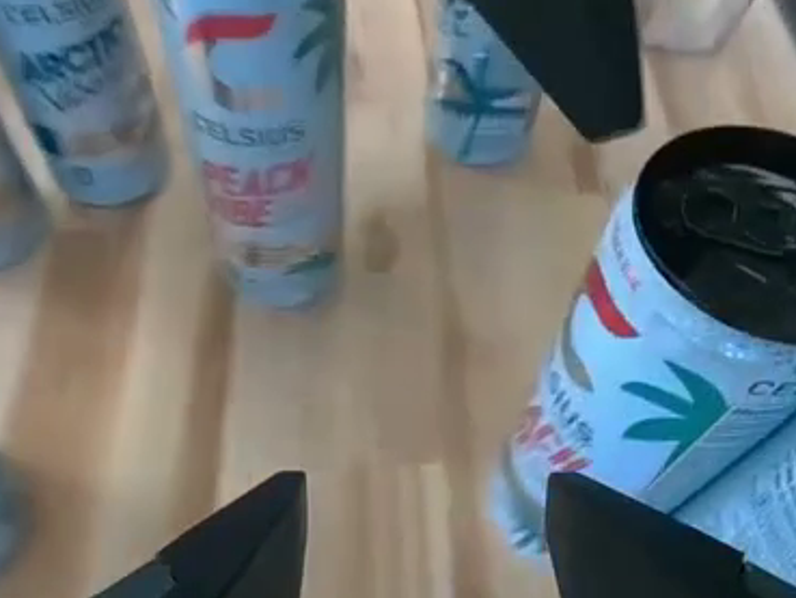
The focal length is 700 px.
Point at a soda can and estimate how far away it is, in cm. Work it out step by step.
Position in the image: (63, 39)
Opposite edges: (23, 109), (140, 53)
Span in the image = √((140 − 23)² + (109 − 53)²) = 130 px
True span ≈ 5.2 cm
Distance from the camera = focal length × true span ÷ span in the image = 700 × 5.2 ÷ 130 = 28.0 cm
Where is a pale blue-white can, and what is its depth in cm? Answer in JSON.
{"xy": [486, 93], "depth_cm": 31.0}
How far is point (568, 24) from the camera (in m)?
0.110
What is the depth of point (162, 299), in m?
0.309
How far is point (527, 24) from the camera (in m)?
0.116
